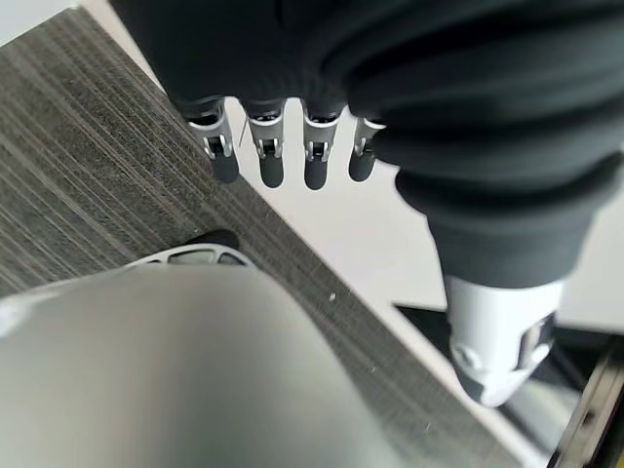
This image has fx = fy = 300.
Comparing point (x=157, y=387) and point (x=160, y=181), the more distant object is point (x=160, y=181).
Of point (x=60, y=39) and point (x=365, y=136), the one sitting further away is point (x=60, y=39).
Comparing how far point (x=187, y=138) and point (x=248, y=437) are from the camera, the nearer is point (x=248, y=437).
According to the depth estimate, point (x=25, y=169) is 20.1 in from the camera.
